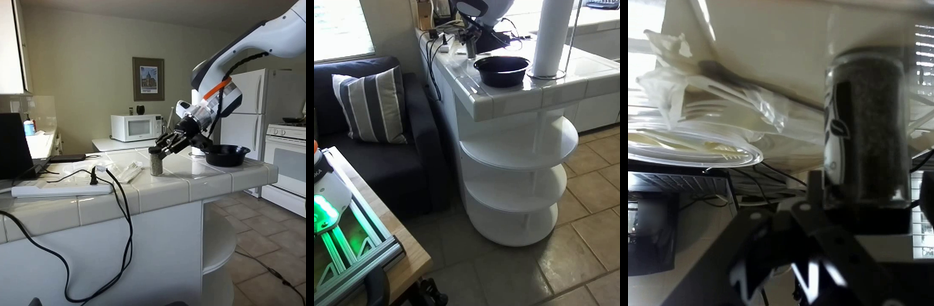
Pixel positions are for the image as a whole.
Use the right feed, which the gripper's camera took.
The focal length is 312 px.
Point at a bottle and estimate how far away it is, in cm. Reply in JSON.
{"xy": [876, 127], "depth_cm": 14.3}
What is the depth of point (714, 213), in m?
1.06
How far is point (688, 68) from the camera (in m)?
0.18
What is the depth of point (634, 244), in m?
0.88
